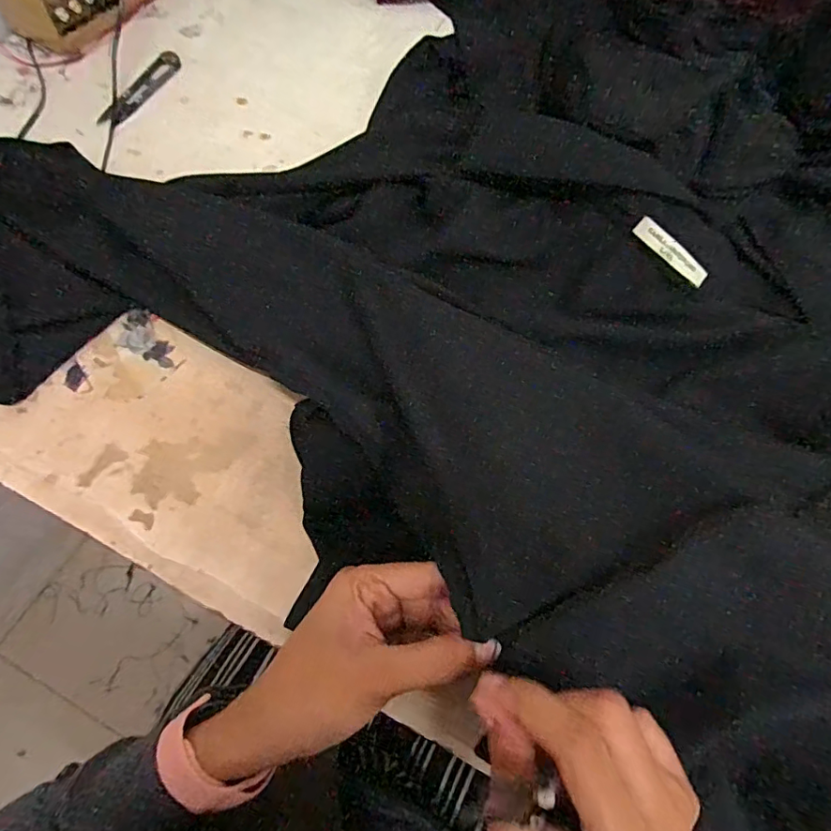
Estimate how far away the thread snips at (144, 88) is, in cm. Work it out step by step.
Opposite edges: (101, 124), (174, 52)
Physical size ≈ 10.3 cm
Size in the image = √((174 − 101)² + (124 − 52)²) = 103 px
Focal length ≈ 530 px
Distance from the camera = focal length × physical size ÷ size in the image = 530 × 10.3 ÷ 103 = 53.0 cm
